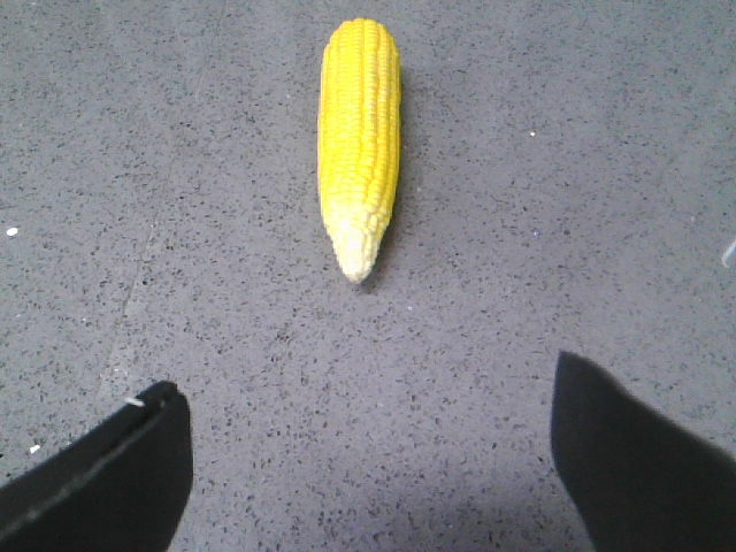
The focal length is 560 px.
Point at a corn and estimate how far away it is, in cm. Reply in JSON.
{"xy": [359, 146], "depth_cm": 30.3}
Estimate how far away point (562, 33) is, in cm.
43.0
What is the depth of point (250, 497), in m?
0.243
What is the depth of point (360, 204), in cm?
28.7
